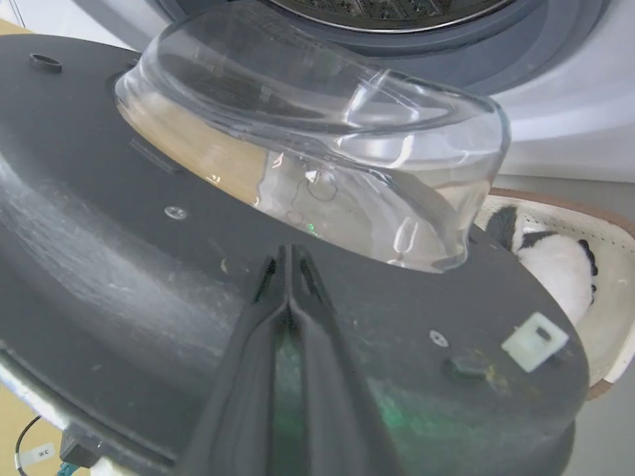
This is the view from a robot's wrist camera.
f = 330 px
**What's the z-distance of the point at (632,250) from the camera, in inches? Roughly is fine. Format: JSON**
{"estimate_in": 15}

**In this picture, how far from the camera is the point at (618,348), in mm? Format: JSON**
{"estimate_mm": 360}

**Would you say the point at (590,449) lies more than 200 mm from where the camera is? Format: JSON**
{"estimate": true}

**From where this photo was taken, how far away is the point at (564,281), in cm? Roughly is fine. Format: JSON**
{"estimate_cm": 44}

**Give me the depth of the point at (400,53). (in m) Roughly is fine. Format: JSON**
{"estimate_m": 0.38}

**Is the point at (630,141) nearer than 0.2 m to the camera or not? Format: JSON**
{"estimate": false}

